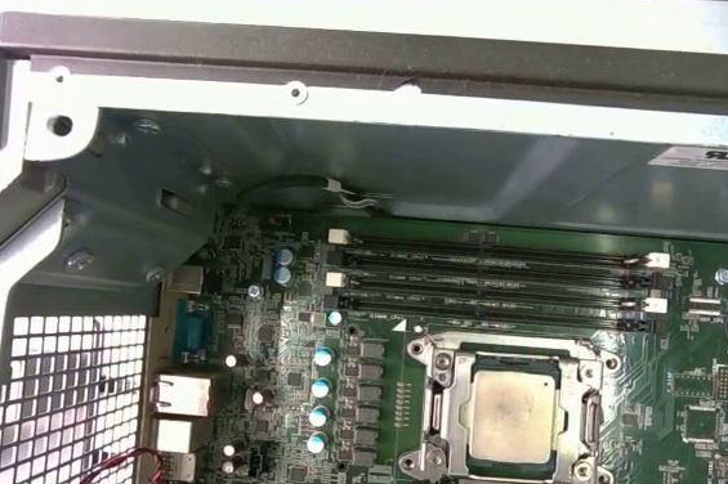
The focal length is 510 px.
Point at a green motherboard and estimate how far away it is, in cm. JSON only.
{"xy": [317, 304], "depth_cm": 25.2}
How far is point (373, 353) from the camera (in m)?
0.243
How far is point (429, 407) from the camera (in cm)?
24.3
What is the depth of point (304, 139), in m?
0.158
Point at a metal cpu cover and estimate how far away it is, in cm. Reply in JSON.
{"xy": [512, 400], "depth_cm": 23.9}
